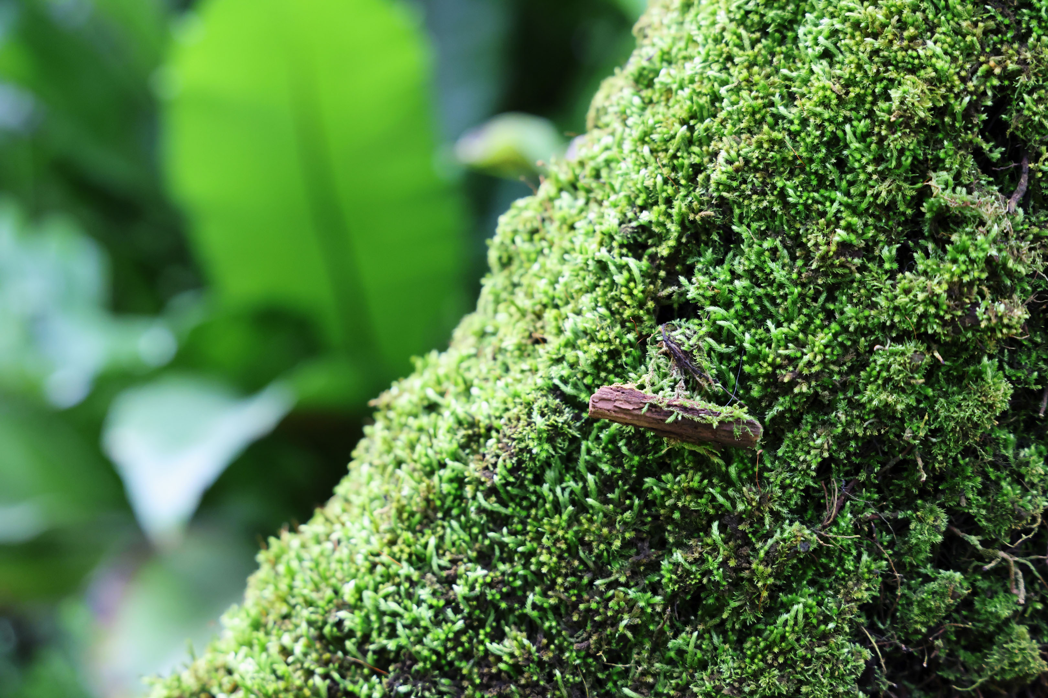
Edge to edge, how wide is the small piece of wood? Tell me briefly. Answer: Something like 1 centimetre.
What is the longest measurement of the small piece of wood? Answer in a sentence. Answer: It comes to about 5 centimetres.
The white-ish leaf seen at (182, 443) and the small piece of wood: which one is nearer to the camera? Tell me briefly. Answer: Looks like the small piece of wood.
